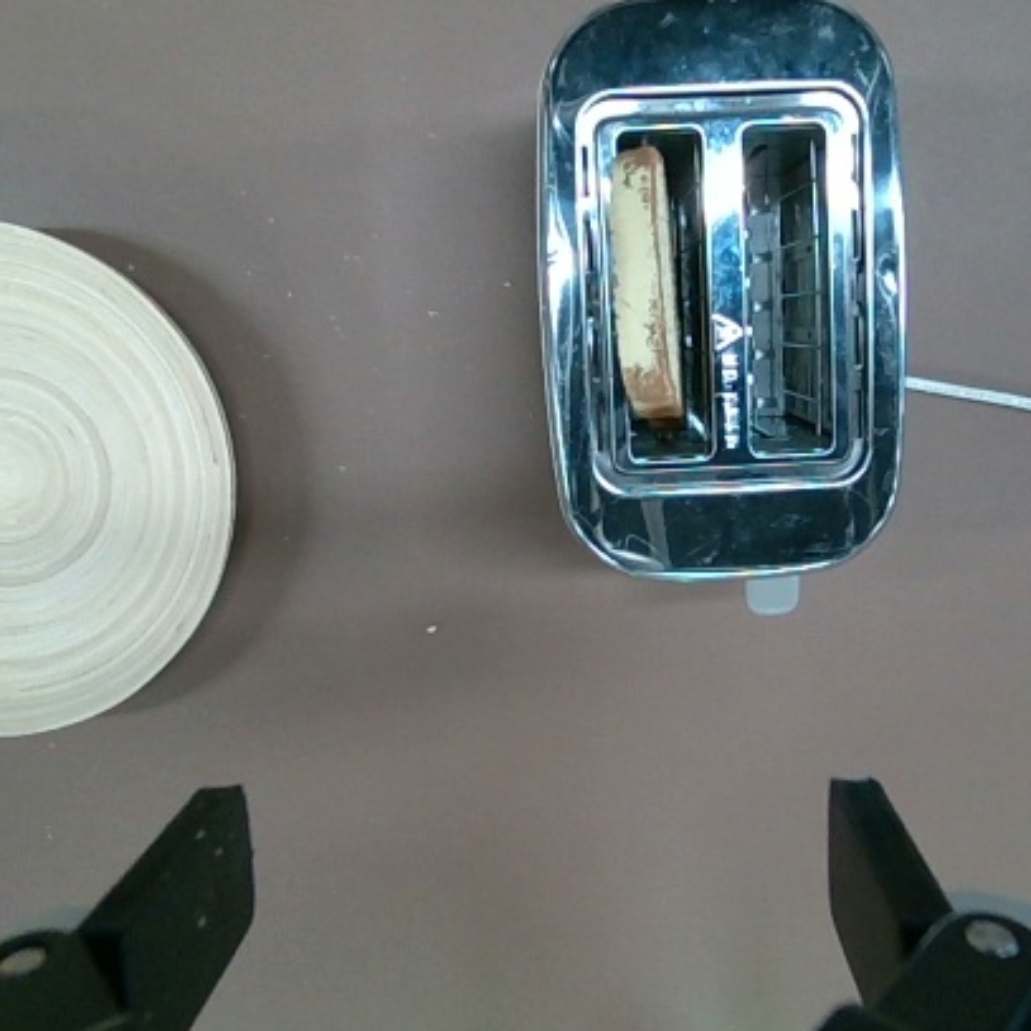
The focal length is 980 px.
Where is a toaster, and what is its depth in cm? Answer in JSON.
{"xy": [720, 208], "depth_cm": 40.7}
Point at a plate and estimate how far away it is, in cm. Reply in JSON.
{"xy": [11, 457], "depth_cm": 58.8}
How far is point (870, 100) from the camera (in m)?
0.404
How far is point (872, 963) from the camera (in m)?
0.126
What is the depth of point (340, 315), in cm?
59.0
